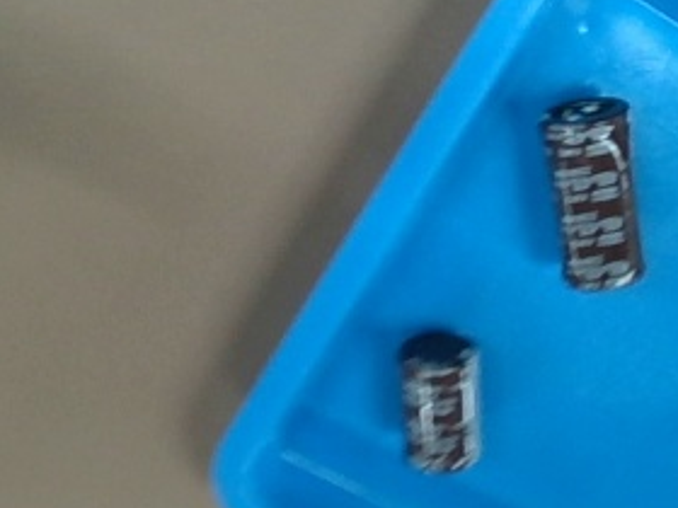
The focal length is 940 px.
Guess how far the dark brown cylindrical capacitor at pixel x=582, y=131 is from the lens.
30.1 centimetres.
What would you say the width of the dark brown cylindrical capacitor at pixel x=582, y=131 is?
2.5 centimetres.
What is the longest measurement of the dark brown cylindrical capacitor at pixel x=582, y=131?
6.5 centimetres.
